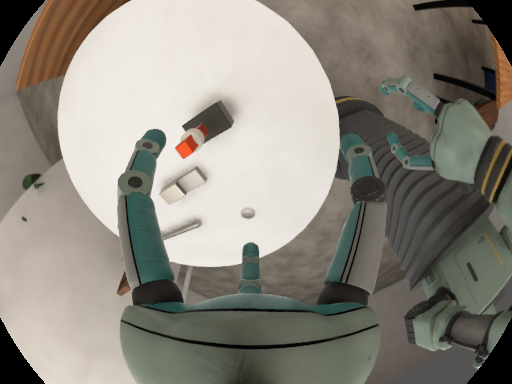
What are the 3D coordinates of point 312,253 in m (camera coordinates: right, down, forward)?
(0.733, 0.798, 2.049)

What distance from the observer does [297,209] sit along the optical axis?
22.03 inches

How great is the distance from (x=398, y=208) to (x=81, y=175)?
47.04 inches

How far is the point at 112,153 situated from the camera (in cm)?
41.5

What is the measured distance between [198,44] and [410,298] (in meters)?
6.74

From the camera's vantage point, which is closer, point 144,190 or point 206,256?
point 144,190

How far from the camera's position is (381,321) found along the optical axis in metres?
3.13

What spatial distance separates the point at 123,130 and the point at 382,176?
82.4 centimetres

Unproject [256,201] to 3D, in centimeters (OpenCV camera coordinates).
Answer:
(0.2, 3.0, 53.7)

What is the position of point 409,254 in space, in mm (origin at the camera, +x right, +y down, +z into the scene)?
(495, 201, 370)

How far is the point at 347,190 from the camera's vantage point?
143.8cm

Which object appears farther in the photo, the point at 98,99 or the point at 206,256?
the point at 206,256

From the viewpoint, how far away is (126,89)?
30.6 cm

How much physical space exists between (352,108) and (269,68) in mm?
723

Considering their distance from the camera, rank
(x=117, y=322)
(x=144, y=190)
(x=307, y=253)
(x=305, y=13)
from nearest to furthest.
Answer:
(x=144, y=190), (x=305, y=13), (x=117, y=322), (x=307, y=253)

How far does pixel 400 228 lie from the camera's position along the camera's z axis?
1.362ft

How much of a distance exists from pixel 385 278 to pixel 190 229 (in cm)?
490.8

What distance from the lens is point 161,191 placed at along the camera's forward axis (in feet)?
1.55

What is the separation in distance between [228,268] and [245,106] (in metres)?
2.32

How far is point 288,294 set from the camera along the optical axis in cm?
301.3

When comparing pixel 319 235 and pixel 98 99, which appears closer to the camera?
pixel 98 99

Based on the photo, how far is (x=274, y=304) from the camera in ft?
0.09

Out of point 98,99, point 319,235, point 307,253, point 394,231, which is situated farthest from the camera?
point 307,253
